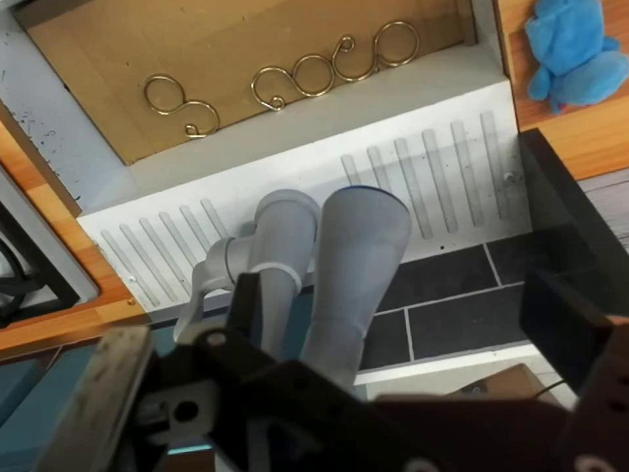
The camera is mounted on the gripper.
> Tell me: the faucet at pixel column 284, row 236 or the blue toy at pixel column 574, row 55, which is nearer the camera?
the blue toy
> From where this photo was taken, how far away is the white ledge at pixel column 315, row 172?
approximately 34.3 centimetres
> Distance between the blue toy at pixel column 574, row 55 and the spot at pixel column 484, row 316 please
approximately 15.6 centimetres
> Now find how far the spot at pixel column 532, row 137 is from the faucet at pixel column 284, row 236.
approximately 17.1 centimetres
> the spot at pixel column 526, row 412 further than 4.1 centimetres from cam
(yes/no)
yes
